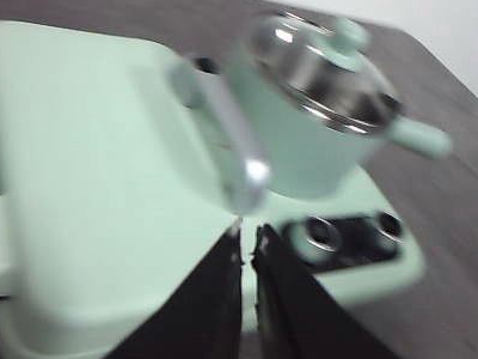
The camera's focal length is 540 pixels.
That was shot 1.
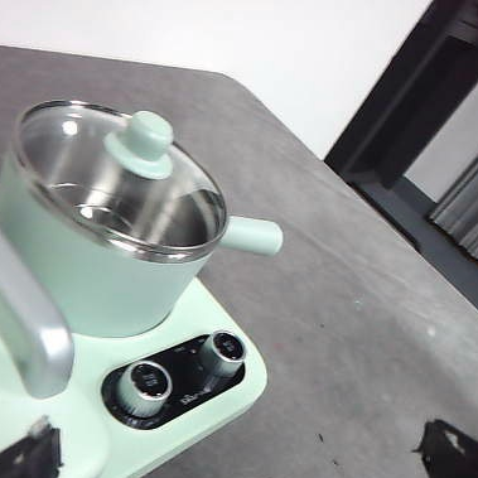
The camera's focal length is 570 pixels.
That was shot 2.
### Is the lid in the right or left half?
left

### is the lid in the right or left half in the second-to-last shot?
right

